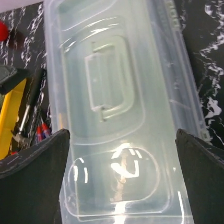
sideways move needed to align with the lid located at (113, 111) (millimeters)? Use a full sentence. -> The off-center distance of the lid located at (113, 111) from the gripper centerline is 14 millimeters left.
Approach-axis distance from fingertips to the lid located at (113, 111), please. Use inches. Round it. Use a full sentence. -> In the pointing direction, the distance still to close between the jaws and the lid located at (113, 111) is 4 inches.
